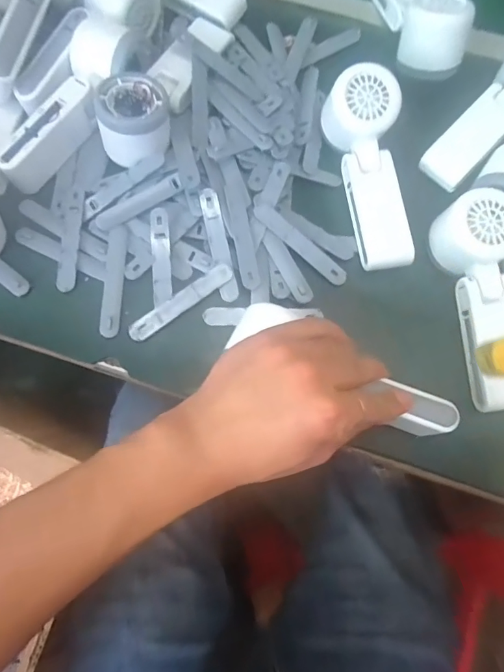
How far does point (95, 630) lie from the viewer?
0.412m

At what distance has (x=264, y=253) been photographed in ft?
1.226

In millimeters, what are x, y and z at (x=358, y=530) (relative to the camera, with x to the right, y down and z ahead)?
(125, 229, 537)

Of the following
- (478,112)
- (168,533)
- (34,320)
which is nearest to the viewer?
(34,320)

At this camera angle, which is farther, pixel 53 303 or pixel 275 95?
pixel 275 95

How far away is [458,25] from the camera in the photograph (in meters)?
0.395

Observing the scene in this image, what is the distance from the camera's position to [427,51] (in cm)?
40.7

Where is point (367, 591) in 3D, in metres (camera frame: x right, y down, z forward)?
(0.125, 0.275, 0.493)

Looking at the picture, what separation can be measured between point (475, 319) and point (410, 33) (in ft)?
0.871

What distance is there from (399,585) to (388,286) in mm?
335

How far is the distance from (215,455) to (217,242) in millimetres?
183

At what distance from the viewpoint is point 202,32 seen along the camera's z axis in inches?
16.84

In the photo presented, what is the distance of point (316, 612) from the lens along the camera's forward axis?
472 millimetres

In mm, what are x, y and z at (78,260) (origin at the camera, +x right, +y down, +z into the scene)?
(-141, -62, 371)

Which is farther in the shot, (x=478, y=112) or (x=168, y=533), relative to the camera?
(x=168, y=533)

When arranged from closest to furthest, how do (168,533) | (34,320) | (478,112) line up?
(34,320)
(478,112)
(168,533)

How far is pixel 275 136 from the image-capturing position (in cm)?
39.0

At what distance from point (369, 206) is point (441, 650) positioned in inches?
17.37

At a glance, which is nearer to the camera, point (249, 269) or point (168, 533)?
point (249, 269)

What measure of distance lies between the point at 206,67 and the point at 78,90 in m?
0.111

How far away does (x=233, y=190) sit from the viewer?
381 millimetres

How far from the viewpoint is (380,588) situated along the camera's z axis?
0.495 meters

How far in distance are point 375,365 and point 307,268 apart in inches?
4.22
